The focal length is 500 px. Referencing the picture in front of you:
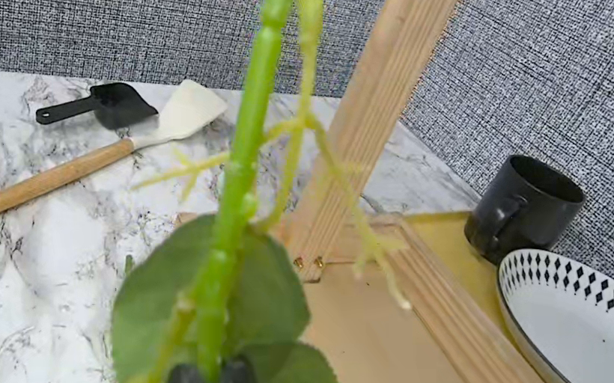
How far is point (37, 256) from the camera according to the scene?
1.274 feet

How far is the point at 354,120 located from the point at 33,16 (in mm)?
479

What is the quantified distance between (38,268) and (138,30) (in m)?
0.41

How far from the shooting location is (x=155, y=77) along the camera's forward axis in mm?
741

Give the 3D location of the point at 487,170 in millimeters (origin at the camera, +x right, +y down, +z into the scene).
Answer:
(255, -36, 813)

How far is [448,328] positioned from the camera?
48.1 cm

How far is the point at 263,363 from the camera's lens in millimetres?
113

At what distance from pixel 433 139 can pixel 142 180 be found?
1.765ft

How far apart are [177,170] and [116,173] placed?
0.07m

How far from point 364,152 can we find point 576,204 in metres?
0.29

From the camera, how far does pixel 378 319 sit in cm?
49.0

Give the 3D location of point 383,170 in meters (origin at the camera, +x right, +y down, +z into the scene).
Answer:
(0.097, -0.032, 0.729)

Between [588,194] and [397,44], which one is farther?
[588,194]

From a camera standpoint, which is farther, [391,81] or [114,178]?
[114,178]

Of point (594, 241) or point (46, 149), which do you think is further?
point (594, 241)

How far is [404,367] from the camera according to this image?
1.509ft

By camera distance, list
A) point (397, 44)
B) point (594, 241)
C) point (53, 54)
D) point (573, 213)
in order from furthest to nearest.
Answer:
point (594, 241), point (53, 54), point (573, 213), point (397, 44)

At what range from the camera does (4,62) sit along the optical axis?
0.61 metres

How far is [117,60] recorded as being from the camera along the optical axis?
0.69m

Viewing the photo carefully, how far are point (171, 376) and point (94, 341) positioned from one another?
11.93 inches

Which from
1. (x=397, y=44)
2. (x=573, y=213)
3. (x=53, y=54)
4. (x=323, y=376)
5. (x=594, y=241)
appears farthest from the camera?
(x=594, y=241)

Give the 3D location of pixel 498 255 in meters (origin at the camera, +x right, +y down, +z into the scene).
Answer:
(0.198, 0.058, 0.614)

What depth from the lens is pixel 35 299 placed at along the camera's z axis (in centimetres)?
36.0
